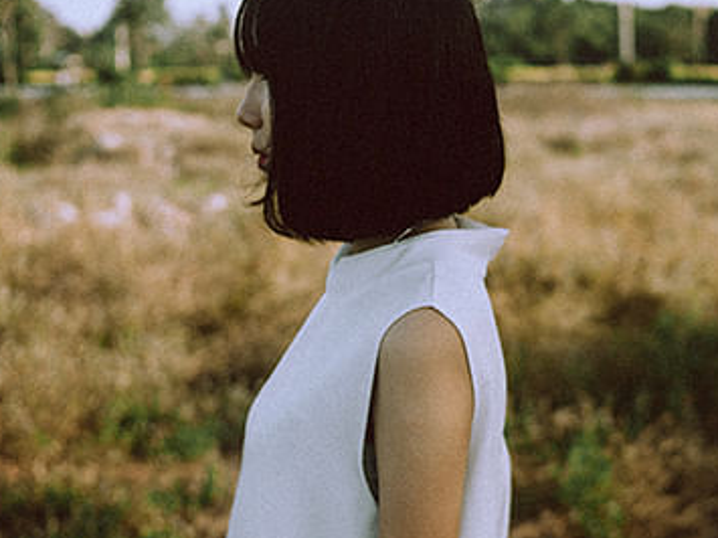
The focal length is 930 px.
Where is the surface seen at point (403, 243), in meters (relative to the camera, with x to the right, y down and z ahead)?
(0.05, -0.03, 1.13)

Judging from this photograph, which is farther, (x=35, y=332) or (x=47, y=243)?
(x=47, y=243)

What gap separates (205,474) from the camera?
154 inches

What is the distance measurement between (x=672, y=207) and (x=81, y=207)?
4.77 meters

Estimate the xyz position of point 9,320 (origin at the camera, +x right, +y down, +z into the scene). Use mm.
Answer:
(-1589, 234, 4293)

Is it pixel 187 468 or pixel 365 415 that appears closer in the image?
pixel 365 415

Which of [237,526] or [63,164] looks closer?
[237,526]

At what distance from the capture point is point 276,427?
113cm

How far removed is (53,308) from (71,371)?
635 mm

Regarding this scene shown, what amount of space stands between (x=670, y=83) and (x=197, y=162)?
1943 centimetres

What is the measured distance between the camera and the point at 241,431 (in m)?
4.29

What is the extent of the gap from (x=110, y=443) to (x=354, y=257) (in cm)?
311

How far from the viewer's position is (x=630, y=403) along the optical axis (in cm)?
455

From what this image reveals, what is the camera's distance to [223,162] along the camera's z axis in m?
9.61

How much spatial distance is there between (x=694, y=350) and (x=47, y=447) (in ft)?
10.9

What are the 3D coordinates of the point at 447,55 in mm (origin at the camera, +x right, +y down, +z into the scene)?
(105, -251, 1091)

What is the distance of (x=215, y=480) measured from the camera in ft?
12.5

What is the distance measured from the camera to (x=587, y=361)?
479cm

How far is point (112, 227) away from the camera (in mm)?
5866

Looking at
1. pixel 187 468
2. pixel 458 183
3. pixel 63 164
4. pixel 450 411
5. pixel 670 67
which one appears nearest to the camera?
pixel 450 411

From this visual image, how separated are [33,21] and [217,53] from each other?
24086 mm

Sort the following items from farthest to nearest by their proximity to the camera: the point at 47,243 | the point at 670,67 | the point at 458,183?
the point at 670,67, the point at 47,243, the point at 458,183

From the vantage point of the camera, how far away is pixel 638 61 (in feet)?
80.2
